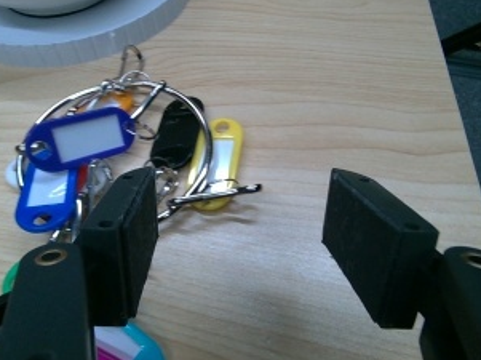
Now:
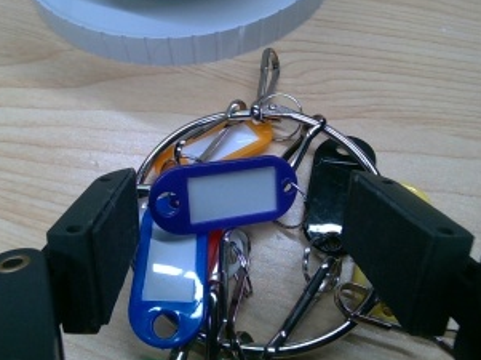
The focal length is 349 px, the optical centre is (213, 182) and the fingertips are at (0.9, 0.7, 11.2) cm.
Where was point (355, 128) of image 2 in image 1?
[196, 92]
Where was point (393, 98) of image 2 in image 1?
[226, 71]
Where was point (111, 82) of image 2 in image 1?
[14, 81]
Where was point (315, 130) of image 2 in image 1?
[157, 90]
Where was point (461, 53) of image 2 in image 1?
[276, 38]
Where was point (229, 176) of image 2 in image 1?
[84, 124]
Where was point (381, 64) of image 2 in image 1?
[219, 50]
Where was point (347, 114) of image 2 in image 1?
[192, 84]
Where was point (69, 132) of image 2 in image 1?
out of view
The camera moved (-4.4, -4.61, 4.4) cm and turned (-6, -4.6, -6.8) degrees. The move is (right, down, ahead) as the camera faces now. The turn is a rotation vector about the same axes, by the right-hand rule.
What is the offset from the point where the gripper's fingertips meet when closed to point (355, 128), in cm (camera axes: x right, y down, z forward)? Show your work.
Match in image 1: (196, 92)
Lens distortion: small
Corrected for the turn = (196, 92) rotated by (6, 4.6, 6.8) degrees = (237, 52)
Shift in x = 237 - 355 = -118 px
Pixels from centre = 237 - 213 = 24 px
Depth = (focal length * move right - pixels from centre * move ahead) / shift = (349 * (-4.4) - 24 * 4.4) / (-118) = (-1535.6 - 105.6) / (-118) = -1641.2 / (-118) = 13.9 cm
Right of the camera = (x - centre x) * depth / focal length = (355 - 213) * 13.9 / 349 = 5.7 cm
Down from the camera = (y - centre y) * depth / focal length = (128 - 182) * 13.9 / 349 = -2.2 cm
Offset = (right, down, depth) - fingertips = (5.7, -2.2, 13.9) - (0.9, 0.7, 11.2) = (4.8, -2.9, 2.7) cm
Between the fingers? no
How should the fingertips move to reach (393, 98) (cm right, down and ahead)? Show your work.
Match in image 1: (226, 71)
Lens distortion: small
Corrected for the turn = (226, 71) rotated by (6, 4.6, 6.8) degrees = (271, 32)
Shift in x = 271 - 393 = -122 px
Pixels from centre = 271 - 213 = 58 px
Depth = (focal length * move right - pixels from centre * move ahead) / shift = (349 * (-4.4) - 58 * 4.4) / (-122) = (-1535.6 - 255.2) / (-122) = -1790.8 / (-122) = 14.7 cm
Right of the camera = (x - centre x) * depth / focal length = (393 - 213) * 14.7 / 349 = 7.6 cm
Down from the camera = (y - centre y) * depth / focal length = (98 - 182) * 14.7 / 349 = -3.5 cm
Offset = (right, down, depth) - fingertips = (7.6, -3.5, 14.7) - (0.9, 0.7, 11.2) = (6.7, -4.2, 3.5) cm
Between the fingers? no
